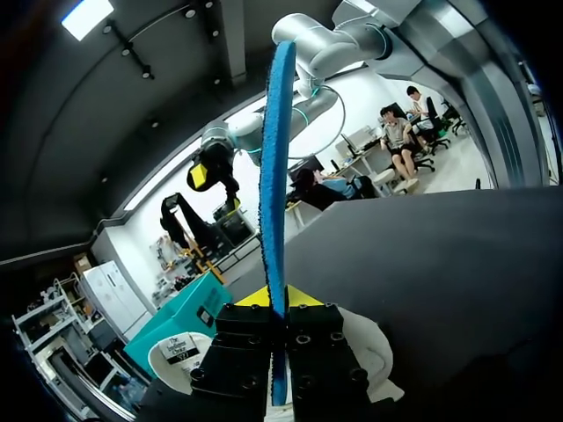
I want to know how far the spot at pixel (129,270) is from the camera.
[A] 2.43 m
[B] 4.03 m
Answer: A
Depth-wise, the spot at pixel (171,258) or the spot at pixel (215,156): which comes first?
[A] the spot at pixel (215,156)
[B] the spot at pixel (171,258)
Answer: A
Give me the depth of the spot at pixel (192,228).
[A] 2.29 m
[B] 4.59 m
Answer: A
